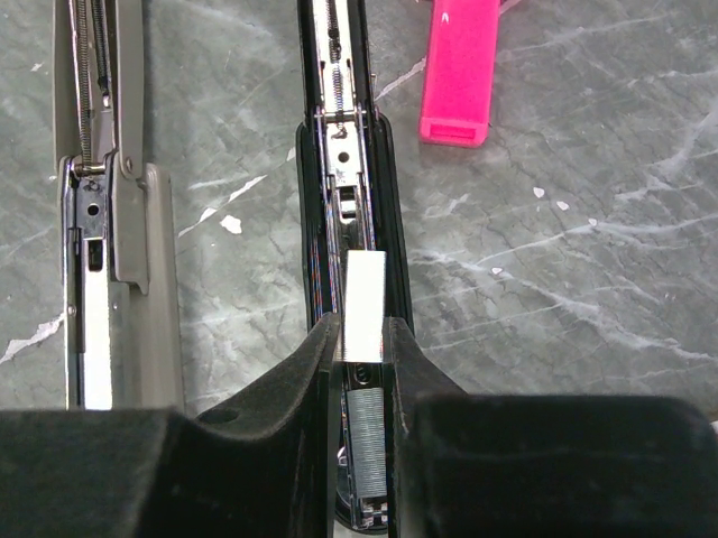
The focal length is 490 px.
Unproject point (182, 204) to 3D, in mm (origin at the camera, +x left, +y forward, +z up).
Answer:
(70, 197, 26)

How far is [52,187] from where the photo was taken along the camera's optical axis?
201 mm

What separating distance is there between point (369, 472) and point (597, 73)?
0.174 metres

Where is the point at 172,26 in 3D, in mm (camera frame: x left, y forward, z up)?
(77, 202, 100)

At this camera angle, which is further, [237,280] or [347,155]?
[237,280]

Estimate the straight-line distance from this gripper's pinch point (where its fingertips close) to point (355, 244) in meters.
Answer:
0.030

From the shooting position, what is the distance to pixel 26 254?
199 millimetres

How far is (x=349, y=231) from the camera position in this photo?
0.537ft

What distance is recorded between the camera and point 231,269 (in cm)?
19.4

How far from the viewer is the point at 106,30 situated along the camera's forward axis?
0.589 ft

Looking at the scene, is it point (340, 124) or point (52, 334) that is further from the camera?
point (52, 334)

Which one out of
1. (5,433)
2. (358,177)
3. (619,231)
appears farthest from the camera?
(619,231)

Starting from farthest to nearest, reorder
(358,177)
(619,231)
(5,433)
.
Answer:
(619,231)
(358,177)
(5,433)

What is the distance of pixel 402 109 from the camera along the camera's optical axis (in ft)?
0.636

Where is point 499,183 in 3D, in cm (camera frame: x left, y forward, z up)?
(-5.6, 18.9, 3.4)

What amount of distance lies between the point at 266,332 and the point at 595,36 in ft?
0.582

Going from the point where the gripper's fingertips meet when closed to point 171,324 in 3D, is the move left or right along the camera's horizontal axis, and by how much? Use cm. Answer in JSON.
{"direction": "left", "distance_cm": 7.4}

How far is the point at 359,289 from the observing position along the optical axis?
0.149 m

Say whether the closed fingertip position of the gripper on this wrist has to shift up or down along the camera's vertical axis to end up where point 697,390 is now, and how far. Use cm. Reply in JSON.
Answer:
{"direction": "down", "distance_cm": 2.9}

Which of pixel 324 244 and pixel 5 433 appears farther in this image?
pixel 324 244

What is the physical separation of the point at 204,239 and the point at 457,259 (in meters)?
0.100

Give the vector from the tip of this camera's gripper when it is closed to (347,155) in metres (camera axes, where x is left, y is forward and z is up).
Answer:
(0.006, 0.016, 0.057)

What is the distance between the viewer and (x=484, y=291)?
187 millimetres

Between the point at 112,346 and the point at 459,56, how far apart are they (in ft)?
0.525

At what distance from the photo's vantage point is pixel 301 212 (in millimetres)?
189

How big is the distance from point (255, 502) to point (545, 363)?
0.153 meters

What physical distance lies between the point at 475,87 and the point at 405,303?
83mm
